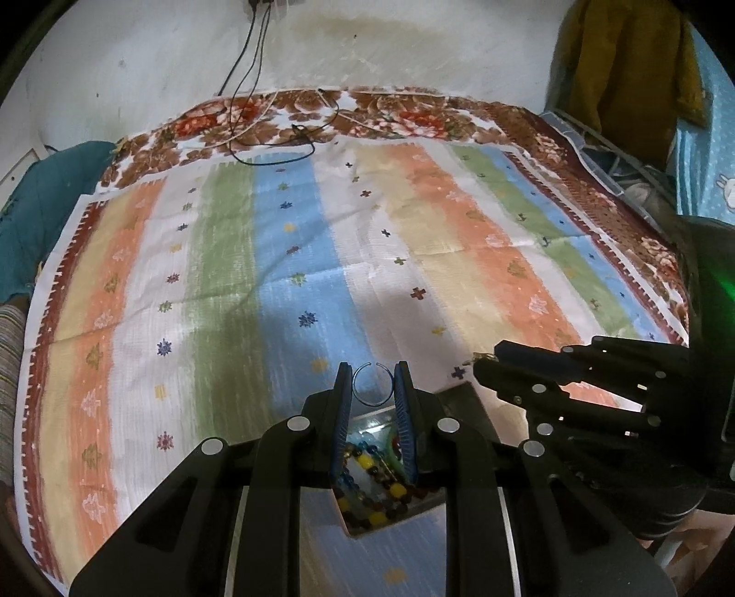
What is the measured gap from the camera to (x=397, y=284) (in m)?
0.368

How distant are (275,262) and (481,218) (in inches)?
14.77

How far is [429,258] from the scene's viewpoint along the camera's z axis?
40.3 cm

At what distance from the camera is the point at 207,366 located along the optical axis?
0.271 m

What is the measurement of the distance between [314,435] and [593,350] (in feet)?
0.517

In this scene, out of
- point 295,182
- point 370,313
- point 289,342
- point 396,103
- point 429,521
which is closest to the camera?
point 429,521

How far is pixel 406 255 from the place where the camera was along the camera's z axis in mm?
400

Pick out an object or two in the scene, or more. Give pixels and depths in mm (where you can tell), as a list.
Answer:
- striped pastel cloth (322,257): 380 mm
- brown floral blanket (368,110): 700 mm
- thin silver ring (373,385)

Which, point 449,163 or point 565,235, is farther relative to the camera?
point 449,163

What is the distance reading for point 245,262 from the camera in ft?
1.200

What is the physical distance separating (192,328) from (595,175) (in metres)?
1.335

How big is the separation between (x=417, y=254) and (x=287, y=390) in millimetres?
258

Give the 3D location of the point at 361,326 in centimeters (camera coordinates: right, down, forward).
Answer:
(-1.2, 2.7, 32.7)

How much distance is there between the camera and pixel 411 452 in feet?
0.240

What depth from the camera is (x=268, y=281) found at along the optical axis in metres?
0.350

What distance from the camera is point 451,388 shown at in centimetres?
22.6

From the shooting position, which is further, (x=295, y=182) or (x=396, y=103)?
(x=396, y=103)

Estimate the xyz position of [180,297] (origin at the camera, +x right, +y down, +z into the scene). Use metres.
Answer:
(-0.258, -0.007, 0.317)
